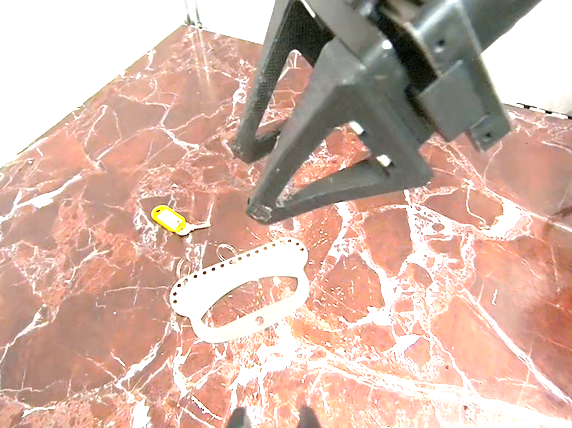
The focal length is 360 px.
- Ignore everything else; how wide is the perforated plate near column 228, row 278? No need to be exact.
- approx. 8 cm
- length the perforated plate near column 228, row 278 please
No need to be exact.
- approx. 13 cm
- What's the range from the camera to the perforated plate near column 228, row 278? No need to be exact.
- approx. 38 cm
